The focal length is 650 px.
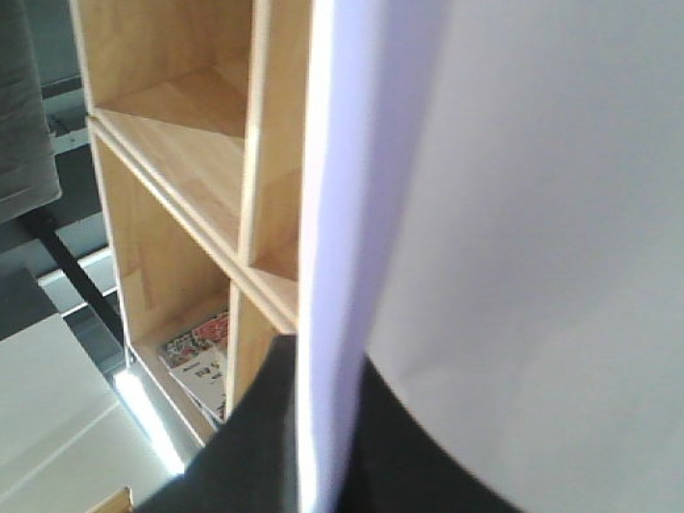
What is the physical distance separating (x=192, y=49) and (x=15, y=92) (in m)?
0.924

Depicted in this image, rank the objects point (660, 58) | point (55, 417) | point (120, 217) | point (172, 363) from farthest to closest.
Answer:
point (55, 417)
point (172, 363)
point (120, 217)
point (660, 58)

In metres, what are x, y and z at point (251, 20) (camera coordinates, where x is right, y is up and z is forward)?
(-0.119, 0.313, 0.845)

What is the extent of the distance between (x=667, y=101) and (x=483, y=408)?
0.947 ft

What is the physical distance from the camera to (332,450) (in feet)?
0.334

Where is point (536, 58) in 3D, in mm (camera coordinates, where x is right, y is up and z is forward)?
(96, 99, 326)

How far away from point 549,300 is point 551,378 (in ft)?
0.222

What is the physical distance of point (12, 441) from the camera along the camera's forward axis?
202.9 centimetres

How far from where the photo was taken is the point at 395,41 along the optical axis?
24.4cm

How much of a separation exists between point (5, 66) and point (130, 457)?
127.2 centimetres

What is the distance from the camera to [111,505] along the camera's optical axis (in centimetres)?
166.0

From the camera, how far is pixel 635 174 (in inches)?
12.78

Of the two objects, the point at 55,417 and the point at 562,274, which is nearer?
the point at 562,274

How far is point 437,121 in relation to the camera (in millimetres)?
390

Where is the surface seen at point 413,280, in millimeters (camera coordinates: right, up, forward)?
(53, -18, 490)

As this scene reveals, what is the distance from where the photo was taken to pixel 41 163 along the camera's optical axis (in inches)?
65.84

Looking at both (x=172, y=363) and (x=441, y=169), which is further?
(x=172, y=363)

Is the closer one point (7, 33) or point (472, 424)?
point (472, 424)

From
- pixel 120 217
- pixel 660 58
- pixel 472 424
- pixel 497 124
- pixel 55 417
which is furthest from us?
pixel 55 417

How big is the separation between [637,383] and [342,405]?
350mm

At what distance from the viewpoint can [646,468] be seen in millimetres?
426

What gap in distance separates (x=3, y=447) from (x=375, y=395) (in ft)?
7.394

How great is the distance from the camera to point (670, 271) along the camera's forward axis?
1.116 feet
